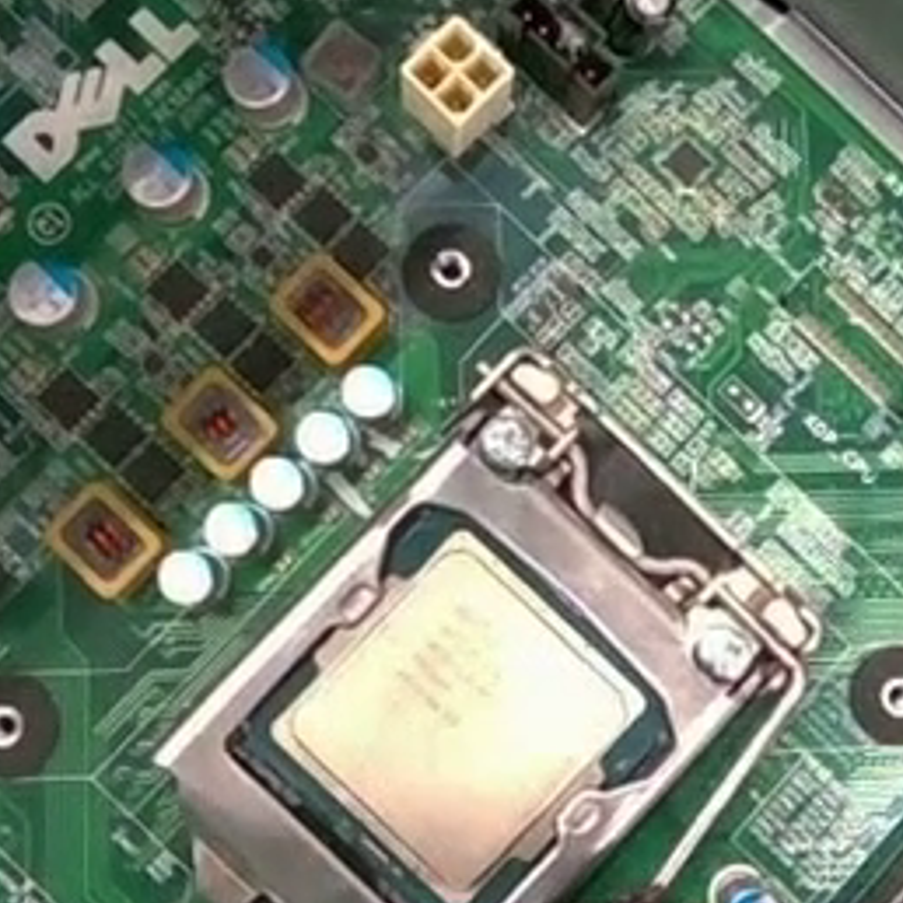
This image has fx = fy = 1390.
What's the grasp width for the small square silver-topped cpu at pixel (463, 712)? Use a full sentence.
A grasp on the small square silver-topped cpu at pixel (463, 712) requires a jaw opening of about 1.3 in.
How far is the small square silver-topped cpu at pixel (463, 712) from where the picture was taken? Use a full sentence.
From the viewpoint of this photo, the small square silver-topped cpu at pixel (463, 712) is 6.3 in away.
